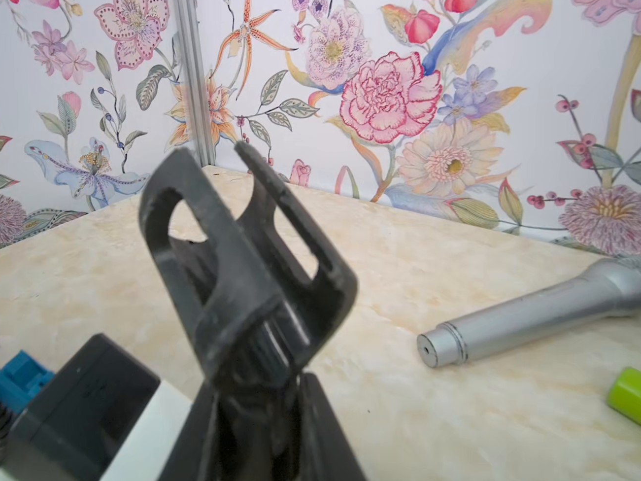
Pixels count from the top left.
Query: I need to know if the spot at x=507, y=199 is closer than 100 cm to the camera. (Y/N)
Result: Y
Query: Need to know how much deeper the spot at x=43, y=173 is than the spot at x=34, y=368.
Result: 40.4 cm
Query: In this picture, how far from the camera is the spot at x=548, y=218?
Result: 51.4 cm
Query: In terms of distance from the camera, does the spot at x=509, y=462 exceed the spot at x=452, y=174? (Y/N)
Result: N
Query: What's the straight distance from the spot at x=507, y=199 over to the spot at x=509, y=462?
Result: 35.7 cm
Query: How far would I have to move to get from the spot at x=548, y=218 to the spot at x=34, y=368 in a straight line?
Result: 57.9 cm
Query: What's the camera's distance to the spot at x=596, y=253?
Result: 49.5 cm
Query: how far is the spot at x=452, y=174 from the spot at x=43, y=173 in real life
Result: 68.3 cm
